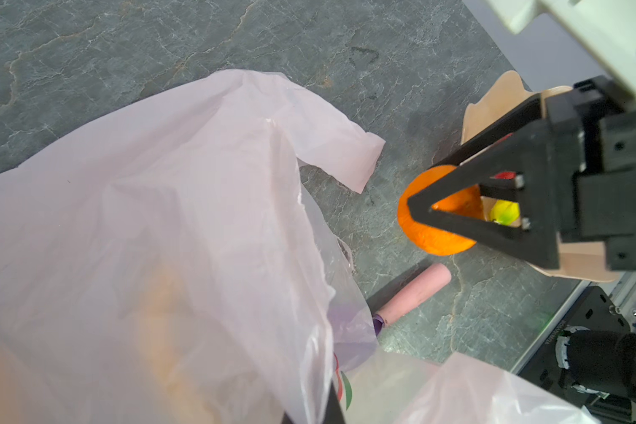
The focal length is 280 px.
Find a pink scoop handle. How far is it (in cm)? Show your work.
Location: (435, 276)
Opposite edges: (381, 318), (447, 268)
Apparent size = √((447 - 381)² + (318 - 268)²) = 83 px
Actual size ≈ 9.3 cm
Depth = focal length · actual size / apparent size = 280 · 9.3 / 83 = 31.4 cm
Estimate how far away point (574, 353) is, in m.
0.318
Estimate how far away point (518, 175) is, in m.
0.137
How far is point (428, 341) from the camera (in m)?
0.319
